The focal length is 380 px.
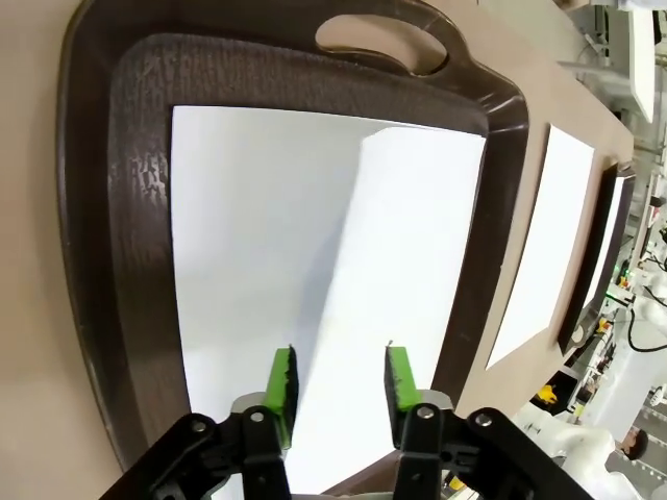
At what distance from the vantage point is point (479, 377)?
1.388 feet

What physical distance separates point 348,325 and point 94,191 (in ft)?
0.528

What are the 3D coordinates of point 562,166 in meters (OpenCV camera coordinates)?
(0.274, -0.104, 0.381)

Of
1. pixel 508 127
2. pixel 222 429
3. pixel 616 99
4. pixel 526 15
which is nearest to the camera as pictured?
pixel 222 429

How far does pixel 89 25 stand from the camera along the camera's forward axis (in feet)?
0.271

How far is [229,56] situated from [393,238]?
13.9cm

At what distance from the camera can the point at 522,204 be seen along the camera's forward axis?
339mm

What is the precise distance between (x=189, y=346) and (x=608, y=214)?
661 millimetres

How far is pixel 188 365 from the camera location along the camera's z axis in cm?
16.7

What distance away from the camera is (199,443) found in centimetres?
9.3

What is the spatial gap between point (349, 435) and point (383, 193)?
193 mm

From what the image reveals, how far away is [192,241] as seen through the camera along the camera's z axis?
0.149 meters

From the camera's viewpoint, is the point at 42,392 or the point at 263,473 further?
the point at 42,392

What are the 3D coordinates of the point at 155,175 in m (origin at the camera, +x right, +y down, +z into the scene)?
(-0.067, -0.030, 0.132)

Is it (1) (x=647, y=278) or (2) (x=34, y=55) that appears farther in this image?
(1) (x=647, y=278)

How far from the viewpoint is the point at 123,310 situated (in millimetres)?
140

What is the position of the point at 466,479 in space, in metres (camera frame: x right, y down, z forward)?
(0.041, 0.069, 0.095)

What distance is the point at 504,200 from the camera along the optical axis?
26.8cm

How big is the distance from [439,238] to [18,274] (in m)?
0.245

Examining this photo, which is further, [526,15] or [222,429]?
[526,15]

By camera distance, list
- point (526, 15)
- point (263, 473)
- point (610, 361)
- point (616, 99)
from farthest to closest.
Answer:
point (616, 99) > point (610, 361) > point (526, 15) > point (263, 473)

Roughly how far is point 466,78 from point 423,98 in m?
0.033

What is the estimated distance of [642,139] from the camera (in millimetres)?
3040
